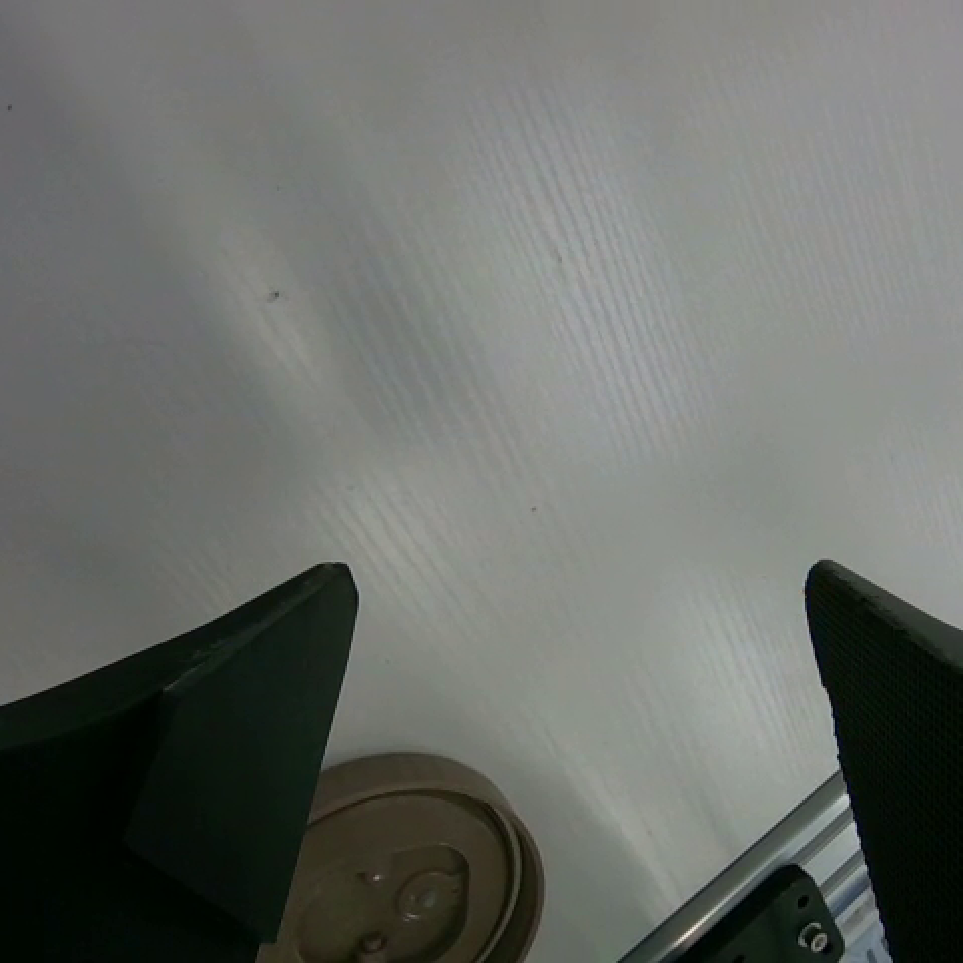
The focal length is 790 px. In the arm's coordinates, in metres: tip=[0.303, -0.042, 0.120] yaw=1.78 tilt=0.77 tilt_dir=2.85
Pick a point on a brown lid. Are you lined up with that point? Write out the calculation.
Brown lid: pixel (418, 871)
Spot straight below the gripper: (432, 479)
Error right in the image ≈ -0.012 m
Error up in the image ≈ -0.139 m
Image right, in the arm's axes = (cos(yaw), sin(yaw)) = (cos(1.78), sin(1.78)) = (-0.208, 0.978)
Image up, in the arm's axes = (-sin(yaw), cos(yaw)) = (-0.978, -0.208)
Move = error right × image right + error up × image up = -0.012 × (-0.208, 0.978) + (-0.139) × (-0.978, -0.208) = (0.138, 0.017) m
Goal = tip + move = (0.303, -0.042) + (0.138, 0.017) = (0.441, -0.025) m
Distance to move = √(0.138² + 0.017²) = 0.139 m
Lined up (within 0.02 m)? 0.139 ≥ 0.02, so no
